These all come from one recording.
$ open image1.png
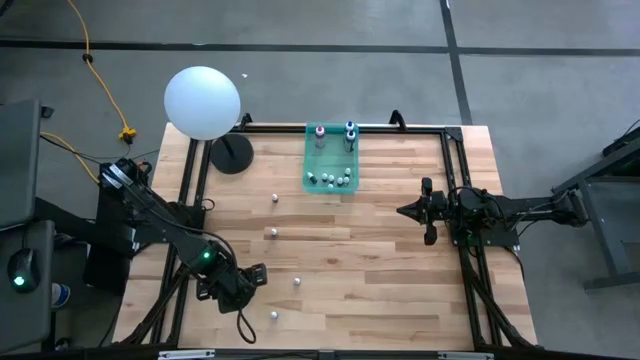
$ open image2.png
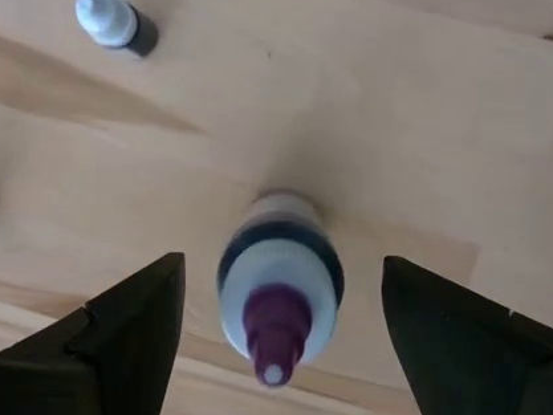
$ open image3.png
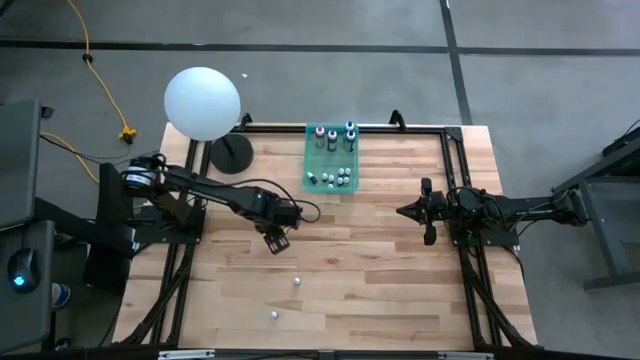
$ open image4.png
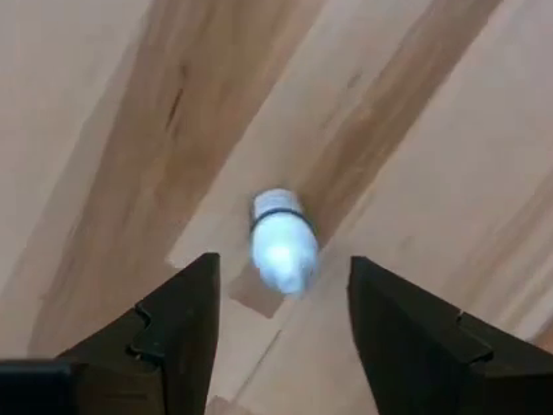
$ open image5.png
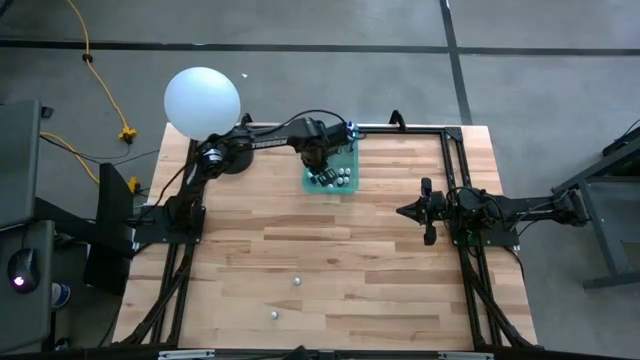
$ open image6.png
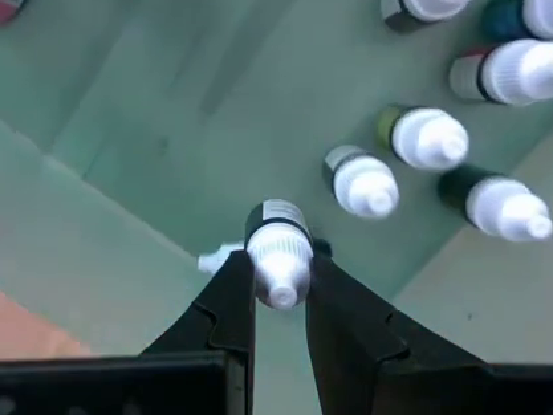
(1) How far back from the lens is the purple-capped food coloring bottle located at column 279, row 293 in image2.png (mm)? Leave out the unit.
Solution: 95
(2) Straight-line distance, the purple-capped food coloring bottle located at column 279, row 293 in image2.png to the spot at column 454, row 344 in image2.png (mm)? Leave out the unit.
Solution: 36
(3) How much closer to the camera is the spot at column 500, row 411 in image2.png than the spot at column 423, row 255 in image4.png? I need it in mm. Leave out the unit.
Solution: 91
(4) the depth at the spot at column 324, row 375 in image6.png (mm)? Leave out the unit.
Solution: 87
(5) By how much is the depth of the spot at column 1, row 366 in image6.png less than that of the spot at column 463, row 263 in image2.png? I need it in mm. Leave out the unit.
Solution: 163
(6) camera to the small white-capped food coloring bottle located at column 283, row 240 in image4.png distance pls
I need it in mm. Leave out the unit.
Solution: 108
